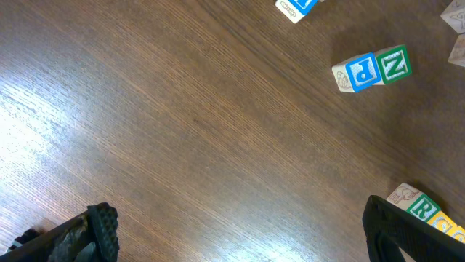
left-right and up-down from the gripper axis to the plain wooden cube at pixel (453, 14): Right 0.229 m / up 0.073 m.
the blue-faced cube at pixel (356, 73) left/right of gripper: Right.
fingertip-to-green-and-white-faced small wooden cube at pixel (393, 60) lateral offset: Right 0.157 m.
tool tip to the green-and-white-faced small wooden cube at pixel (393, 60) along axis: 0.164 m.
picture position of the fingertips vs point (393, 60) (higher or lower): Lower.
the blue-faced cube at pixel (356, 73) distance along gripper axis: 0.161 m.
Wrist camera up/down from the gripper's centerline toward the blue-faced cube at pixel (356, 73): Up.
